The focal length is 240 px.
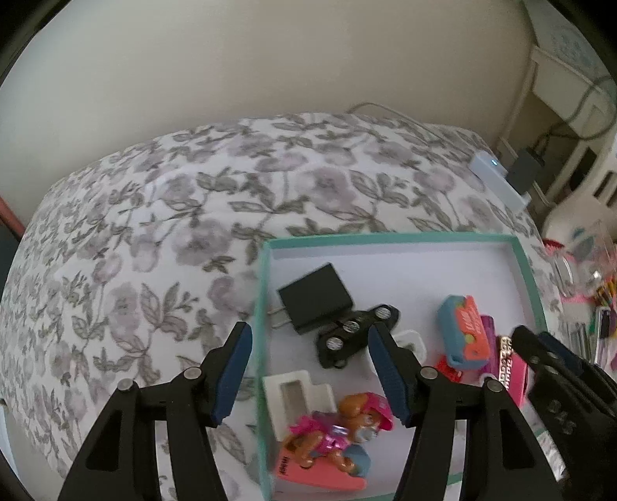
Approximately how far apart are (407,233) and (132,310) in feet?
1.00

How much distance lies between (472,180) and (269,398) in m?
0.39

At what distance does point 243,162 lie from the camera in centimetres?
32.5

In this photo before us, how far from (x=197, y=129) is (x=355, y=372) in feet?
1.60

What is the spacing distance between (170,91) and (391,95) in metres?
0.45

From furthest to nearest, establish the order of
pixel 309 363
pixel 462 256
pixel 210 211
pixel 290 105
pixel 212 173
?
1. pixel 290 105
2. pixel 212 173
3. pixel 210 211
4. pixel 462 256
5. pixel 309 363

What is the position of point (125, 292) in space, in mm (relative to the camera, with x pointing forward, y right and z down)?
(226, -224, 48)

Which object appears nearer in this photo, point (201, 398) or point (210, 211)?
point (201, 398)

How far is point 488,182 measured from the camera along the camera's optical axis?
0.951 feet

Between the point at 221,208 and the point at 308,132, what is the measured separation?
19.2 cm

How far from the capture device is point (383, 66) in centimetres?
33.3

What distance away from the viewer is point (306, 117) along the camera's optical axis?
388 millimetres

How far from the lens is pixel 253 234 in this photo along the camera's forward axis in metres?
0.25

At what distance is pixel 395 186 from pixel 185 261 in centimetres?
27.1

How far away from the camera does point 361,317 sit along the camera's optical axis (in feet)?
0.57

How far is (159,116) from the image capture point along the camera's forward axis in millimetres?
394

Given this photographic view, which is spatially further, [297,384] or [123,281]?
[123,281]

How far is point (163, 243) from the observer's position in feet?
0.85

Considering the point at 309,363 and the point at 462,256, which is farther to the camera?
the point at 462,256

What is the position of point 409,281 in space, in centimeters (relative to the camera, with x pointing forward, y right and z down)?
(21.8, 9.8, 2.9)

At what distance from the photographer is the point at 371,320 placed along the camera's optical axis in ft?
0.56

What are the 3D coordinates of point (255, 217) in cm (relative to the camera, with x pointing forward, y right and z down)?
(25.6, -5.7, -3.7)

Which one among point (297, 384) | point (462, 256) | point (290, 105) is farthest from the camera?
point (290, 105)
